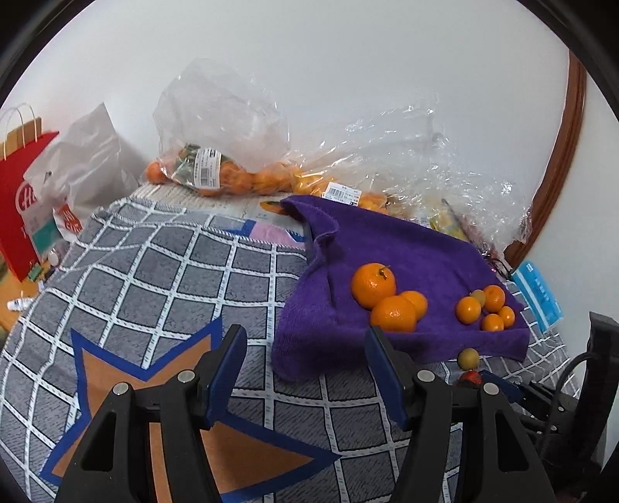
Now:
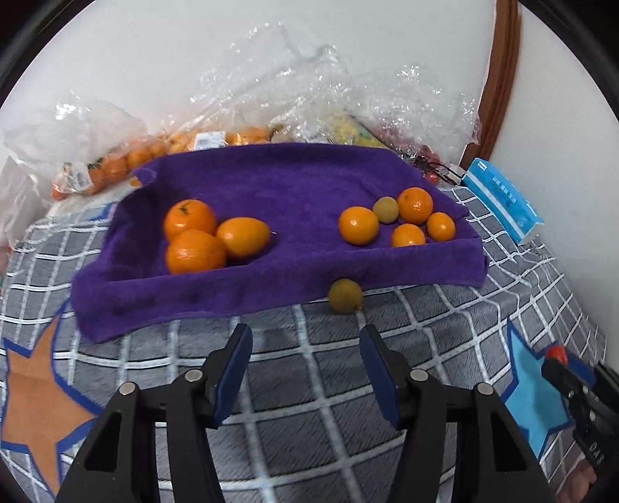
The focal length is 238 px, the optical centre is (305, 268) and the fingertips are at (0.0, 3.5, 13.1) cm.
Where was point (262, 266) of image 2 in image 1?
[438, 335]
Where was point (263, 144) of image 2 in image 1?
[395, 218]
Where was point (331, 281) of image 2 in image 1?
[462, 348]
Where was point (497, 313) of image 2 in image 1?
[532, 379]
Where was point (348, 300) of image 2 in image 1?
[474, 362]
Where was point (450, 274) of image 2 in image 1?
[510, 351]
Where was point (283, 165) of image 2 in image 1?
[404, 241]
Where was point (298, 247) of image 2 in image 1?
[433, 319]
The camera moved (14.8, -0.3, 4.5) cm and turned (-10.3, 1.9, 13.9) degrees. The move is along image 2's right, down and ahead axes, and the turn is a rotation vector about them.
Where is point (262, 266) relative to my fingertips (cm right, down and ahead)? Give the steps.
Same point in image 1: (438, 335)
Lens distortion: too large to triangulate
Depth by eye ≈ 13.8 cm
Right of the camera = (x - centre x) · depth / focal length = (262 - 305) · 13.8 / 238 = -2.5 cm
Down from the camera = (y - centre y) · depth / focal length = (266 - 268) · 13.8 / 238 = -0.1 cm
From the fingertips = (right, down, depth) - fingertips = (-2.5, -0.1, 13.8) - (0.0, 3.5, 13.1) = (-2.5, -3.6, 0.7) cm
Between the fingers? no
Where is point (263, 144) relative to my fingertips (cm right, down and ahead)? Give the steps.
Same point in image 1: (395, 218)
Lens distortion: too large to triangulate
Depth by eye ≈ 26.9 cm
Right of the camera ≈ -5.3 cm
Down from the camera ≈ -15.7 cm
From the fingertips = (right, down, depth) - fingertips = (-5.3, -15.7, 26.9) - (0.0, 3.5, 13.1) = (-5.3, -19.2, 13.8) cm
Between the fingers? no
